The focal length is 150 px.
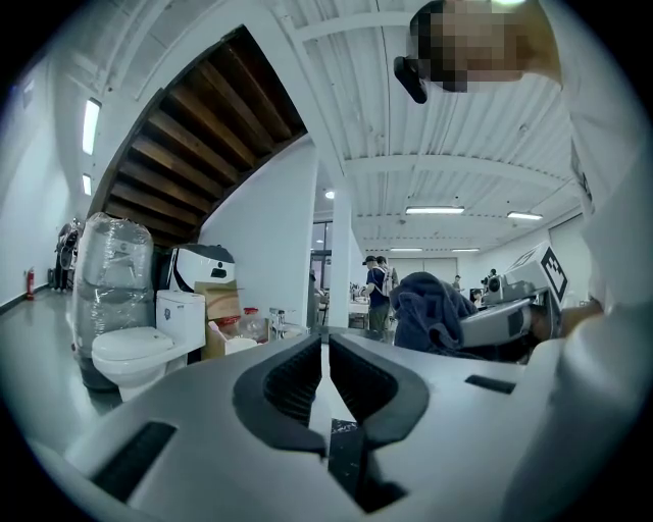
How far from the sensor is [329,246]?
526.8 cm

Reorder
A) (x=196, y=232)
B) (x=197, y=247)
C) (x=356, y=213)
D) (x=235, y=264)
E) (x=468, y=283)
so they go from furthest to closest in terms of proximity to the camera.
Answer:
(x=468, y=283), (x=356, y=213), (x=196, y=232), (x=235, y=264), (x=197, y=247)

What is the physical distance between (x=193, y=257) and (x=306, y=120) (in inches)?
63.09

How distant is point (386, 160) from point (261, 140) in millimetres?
1604

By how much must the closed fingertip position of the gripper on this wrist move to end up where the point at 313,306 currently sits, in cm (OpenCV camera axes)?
(-18.4, 56.7, 191.3)

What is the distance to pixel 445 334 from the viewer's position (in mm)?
101

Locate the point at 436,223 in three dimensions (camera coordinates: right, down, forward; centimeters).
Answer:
(289.5, -97.5, 353.0)

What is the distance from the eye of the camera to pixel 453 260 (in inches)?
174.69

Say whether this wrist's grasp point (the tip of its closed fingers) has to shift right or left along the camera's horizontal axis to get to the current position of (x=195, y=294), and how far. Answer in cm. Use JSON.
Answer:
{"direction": "left", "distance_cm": 85.1}

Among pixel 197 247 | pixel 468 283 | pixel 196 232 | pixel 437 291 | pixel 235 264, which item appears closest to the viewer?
pixel 437 291

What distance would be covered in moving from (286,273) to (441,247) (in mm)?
4691

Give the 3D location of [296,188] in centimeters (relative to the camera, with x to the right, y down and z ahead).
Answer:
(-31.1, -74.3, 147.7)

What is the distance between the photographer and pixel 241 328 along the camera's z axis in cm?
106.0

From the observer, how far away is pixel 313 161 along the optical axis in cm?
150.0

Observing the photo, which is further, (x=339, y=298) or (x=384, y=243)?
(x=384, y=243)

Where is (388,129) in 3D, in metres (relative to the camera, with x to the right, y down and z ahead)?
(0.728, -1.553, 1.434)

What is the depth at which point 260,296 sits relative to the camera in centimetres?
134.2

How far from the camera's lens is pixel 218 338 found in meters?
0.777

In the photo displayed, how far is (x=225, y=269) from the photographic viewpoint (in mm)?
1251

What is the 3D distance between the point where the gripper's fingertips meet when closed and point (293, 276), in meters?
1.232

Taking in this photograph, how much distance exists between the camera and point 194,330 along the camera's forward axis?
0.698 meters

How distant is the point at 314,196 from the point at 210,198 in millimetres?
1339

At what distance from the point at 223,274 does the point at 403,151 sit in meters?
2.588

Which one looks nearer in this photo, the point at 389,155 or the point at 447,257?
the point at 389,155

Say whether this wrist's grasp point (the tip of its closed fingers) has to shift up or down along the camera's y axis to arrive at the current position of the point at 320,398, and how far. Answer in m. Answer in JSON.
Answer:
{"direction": "down", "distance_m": 0.272}

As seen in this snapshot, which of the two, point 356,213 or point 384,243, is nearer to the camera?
point 356,213

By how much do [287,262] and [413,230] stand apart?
13.289 feet
